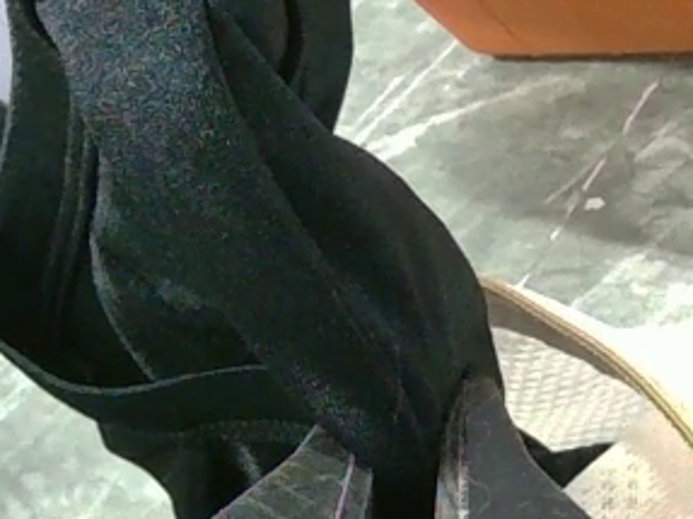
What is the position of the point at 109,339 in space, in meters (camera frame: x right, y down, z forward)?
(-0.031, 0.011, 0.146)

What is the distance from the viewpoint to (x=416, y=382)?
4.56 inches

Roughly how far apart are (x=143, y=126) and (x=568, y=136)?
35.1 cm

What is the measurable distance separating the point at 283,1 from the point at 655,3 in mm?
298

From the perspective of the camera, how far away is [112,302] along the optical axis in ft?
0.433

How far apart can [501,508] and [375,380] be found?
0.025 meters

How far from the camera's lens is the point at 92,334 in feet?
0.486

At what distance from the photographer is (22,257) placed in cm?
14.7

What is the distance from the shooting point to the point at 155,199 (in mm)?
110

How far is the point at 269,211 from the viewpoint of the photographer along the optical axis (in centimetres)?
11.0

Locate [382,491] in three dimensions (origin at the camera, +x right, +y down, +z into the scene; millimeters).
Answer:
(4, 22, 98)

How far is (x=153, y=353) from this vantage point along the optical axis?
135 mm

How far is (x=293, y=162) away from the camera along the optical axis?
0.115 meters

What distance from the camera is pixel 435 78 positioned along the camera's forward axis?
0.515 meters

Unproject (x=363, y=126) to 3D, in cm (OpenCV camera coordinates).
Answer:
(1.0, -6.6, 52.7)
